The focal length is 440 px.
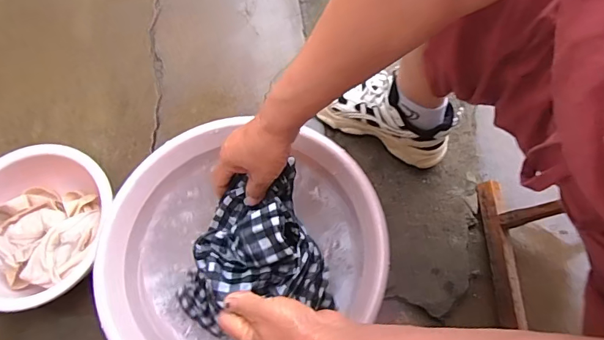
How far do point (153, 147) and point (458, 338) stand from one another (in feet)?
1.83

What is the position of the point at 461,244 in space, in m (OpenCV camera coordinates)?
(0.250, 0.117, 0.690)

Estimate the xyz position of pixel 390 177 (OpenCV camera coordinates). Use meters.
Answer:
(0.140, 0.011, 0.693)

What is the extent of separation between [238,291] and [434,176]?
1.404 ft

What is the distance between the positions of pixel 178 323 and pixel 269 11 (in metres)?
0.53

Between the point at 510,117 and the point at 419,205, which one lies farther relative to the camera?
the point at 419,205

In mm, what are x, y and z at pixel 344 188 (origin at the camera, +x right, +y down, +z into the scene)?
(54, 23, 556)

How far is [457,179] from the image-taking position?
2.371ft

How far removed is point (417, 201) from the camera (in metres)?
0.69

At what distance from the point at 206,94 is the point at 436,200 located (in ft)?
1.34

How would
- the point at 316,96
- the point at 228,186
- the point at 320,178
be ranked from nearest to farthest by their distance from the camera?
the point at 316,96 → the point at 228,186 → the point at 320,178

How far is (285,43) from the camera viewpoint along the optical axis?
746 mm

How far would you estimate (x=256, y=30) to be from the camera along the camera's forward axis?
0.76m

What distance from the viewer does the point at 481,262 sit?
0.69 meters

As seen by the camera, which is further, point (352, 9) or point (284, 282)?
point (284, 282)

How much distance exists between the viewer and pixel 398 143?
67.3 centimetres

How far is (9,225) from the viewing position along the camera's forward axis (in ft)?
2.05

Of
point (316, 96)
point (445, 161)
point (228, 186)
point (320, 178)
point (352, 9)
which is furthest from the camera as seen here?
point (445, 161)

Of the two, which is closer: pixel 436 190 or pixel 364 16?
pixel 364 16

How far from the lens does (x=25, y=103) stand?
744mm

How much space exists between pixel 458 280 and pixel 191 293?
400 mm

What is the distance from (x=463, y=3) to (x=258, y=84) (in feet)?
1.55

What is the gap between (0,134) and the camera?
715mm
